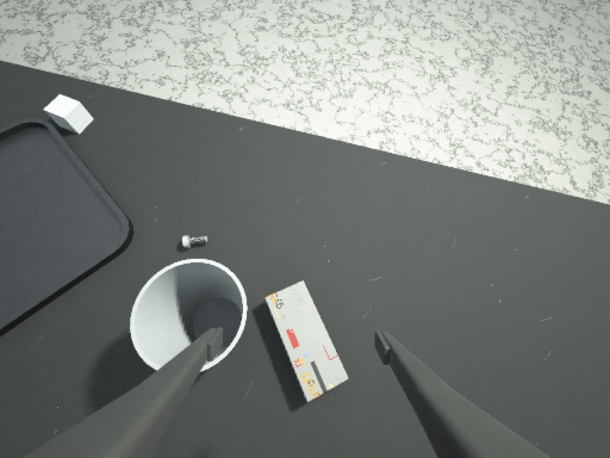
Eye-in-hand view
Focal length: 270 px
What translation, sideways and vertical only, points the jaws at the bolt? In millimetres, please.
left by 131, up by 22
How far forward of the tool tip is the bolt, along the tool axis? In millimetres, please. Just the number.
195
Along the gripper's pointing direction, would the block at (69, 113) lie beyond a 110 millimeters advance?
yep
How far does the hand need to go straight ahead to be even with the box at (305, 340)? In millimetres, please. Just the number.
139
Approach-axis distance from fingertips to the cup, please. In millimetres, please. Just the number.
143
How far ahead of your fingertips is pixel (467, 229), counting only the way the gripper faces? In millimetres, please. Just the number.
249
